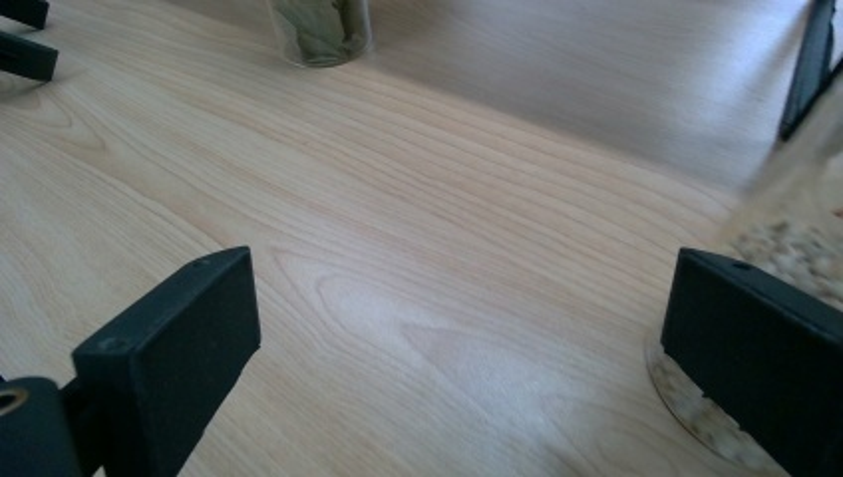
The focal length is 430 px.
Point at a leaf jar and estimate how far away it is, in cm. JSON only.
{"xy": [321, 30], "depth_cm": 27.0}
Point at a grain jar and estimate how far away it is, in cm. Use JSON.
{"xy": [786, 239], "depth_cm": 12.1}
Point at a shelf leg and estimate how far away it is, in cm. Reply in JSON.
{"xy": [810, 68], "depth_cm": 25.4}
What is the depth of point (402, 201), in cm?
20.9
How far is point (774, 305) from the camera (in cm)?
6.5
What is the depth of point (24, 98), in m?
0.286
